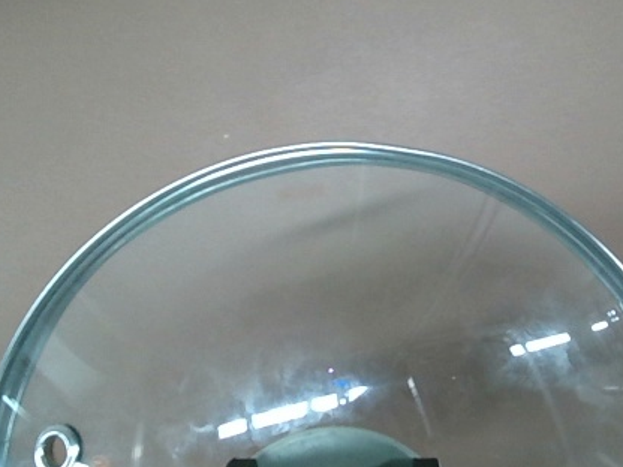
The point at [105, 301] appears at a camera distance of 193 mm.
The point at [202, 355] is at a depth of 200 mm.
The estimated depth of the point at [50, 304] from the camera is 181 mm.
The camera is separated from the point at [363, 424] by 195 mm.
